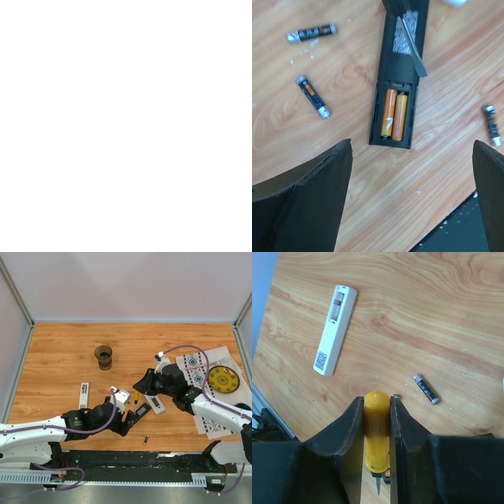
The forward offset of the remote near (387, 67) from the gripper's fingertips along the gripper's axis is 10 cm.
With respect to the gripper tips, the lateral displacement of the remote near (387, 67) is 2 cm to the left.
